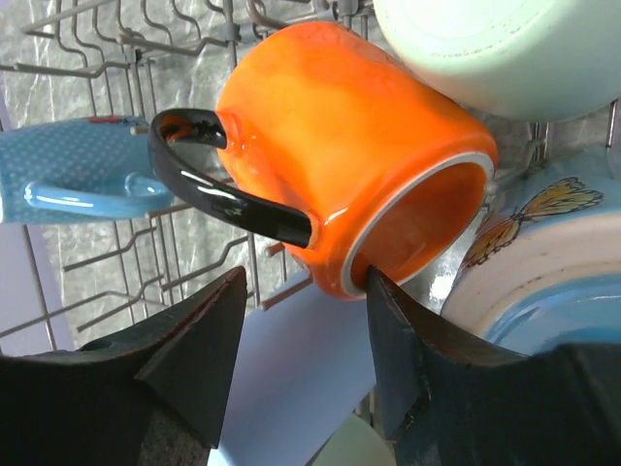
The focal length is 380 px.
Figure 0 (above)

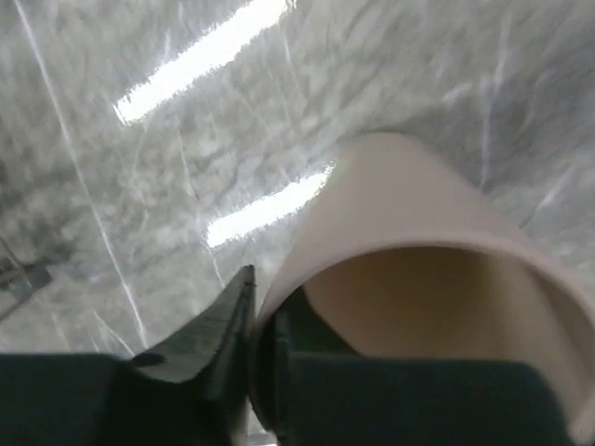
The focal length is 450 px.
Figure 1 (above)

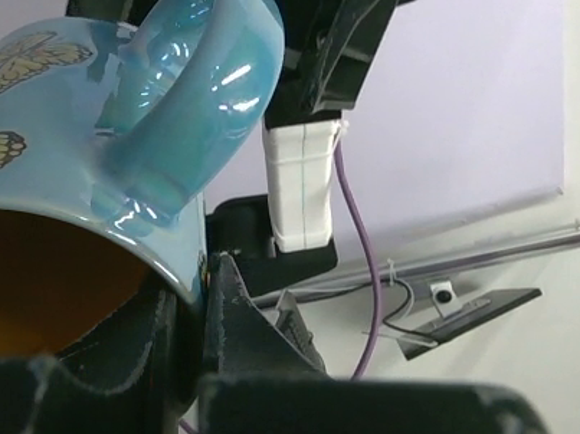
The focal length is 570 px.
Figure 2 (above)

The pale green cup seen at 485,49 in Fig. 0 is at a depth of 8.4 centimetres.
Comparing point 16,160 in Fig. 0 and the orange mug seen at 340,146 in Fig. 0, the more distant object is point 16,160 in Fig. 0.
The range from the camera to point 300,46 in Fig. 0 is 13.8 centimetres.
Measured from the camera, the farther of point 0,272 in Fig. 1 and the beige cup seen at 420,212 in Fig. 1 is point 0,272 in Fig. 1.
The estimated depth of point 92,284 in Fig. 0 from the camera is 47.2 centimetres.
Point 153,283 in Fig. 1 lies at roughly 29.7 centimetres from the camera.
